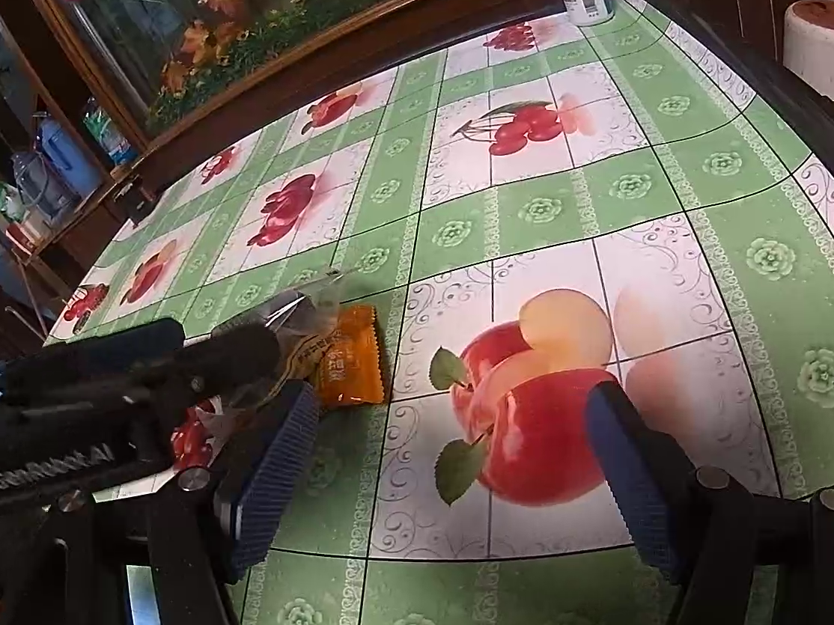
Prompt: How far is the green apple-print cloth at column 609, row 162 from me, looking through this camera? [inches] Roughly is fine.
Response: Approx. 9 inches.

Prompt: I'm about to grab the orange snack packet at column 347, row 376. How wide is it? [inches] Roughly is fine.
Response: Approx. 1 inch.

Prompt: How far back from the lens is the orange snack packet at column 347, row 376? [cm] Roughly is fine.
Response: Approx. 19 centimetres.

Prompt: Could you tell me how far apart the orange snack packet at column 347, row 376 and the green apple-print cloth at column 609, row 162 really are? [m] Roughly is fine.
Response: Approx. 0.17 metres.

